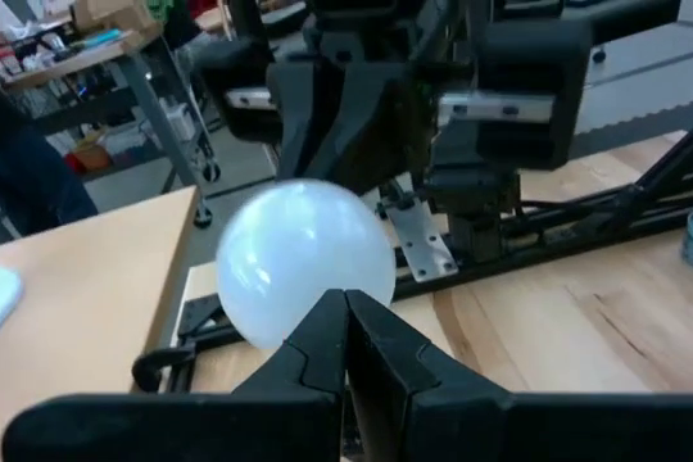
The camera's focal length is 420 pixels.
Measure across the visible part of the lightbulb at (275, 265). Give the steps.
Physical size ~ 6.1 cm
Edge pixels: (216, 287), (382, 226)
Apparent size = sqrt((382 - 216)**2 + (287 - 226)**2) = 177 px
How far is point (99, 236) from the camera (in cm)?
83.8
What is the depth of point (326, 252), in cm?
13.2
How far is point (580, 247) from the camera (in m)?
0.458
